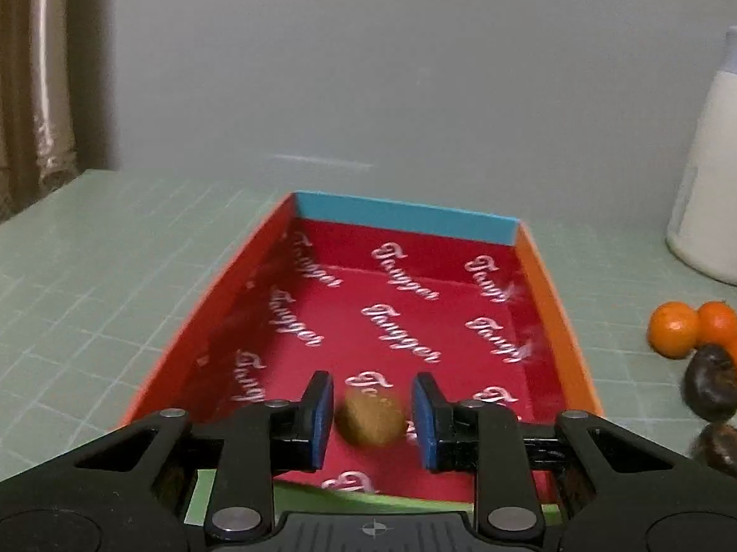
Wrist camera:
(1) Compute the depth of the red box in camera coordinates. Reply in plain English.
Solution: Approximately 12.6 in.
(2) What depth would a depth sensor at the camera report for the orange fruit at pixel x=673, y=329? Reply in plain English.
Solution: Somewhere near 10.6 in.
